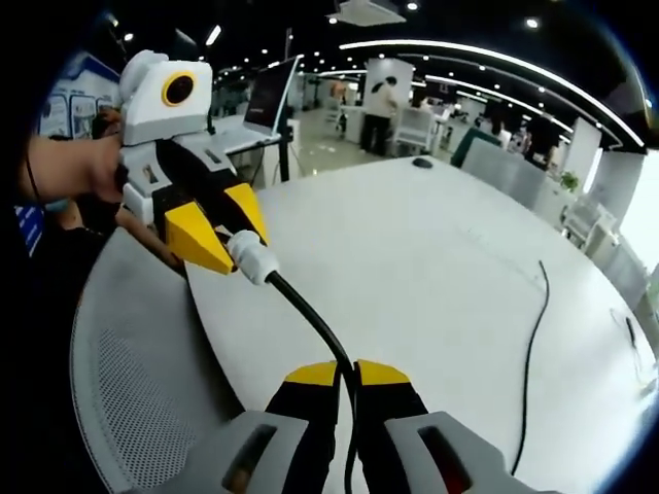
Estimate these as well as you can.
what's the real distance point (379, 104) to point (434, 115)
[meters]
0.918 meters
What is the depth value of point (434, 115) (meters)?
2.199 meters
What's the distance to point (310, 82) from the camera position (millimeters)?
4190 millimeters
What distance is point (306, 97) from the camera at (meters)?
4.420 meters
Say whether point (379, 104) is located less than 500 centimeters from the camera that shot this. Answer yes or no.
Yes
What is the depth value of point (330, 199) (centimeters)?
55.7 centimeters
